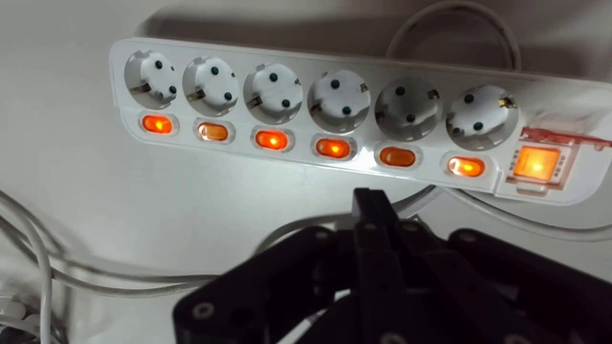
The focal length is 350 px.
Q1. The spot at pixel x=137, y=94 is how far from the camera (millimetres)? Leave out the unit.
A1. 245

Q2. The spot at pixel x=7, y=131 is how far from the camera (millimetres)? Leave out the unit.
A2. 311

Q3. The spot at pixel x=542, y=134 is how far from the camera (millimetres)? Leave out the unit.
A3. 202

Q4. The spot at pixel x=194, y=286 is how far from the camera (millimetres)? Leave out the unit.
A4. 345

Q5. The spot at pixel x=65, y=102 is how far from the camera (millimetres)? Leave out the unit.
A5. 293

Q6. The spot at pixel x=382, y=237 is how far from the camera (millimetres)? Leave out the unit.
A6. 122

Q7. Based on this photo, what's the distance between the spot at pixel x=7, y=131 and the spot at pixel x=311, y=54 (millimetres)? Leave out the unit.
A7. 289

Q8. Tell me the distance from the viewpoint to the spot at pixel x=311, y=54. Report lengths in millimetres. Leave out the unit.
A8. 209

